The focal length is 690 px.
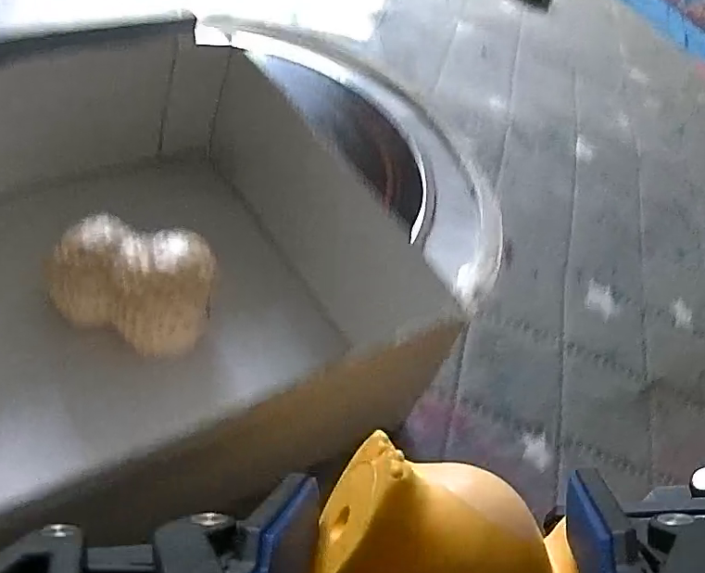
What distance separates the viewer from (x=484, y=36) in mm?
555

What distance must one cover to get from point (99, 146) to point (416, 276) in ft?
0.560

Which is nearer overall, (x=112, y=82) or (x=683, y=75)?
(x=112, y=82)

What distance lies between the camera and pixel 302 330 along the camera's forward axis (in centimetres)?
28.7

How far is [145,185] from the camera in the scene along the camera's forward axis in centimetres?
32.1

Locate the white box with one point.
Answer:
(263, 393)

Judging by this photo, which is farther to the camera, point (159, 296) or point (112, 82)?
point (112, 82)

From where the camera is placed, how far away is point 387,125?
1.388 feet

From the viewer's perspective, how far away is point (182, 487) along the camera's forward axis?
188mm

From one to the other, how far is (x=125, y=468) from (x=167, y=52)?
204 millimetres

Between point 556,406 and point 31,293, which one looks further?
point 556,406

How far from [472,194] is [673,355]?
0.147 meters

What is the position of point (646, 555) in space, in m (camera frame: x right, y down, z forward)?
(0.047, 0.044, 0.099)

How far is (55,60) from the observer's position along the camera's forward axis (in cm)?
26.4

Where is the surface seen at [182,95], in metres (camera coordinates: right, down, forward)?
(-0.083, -0.091, 0.316)

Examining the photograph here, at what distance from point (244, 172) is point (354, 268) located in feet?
0.289

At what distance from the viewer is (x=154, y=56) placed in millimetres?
292

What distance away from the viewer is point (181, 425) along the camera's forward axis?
241mm
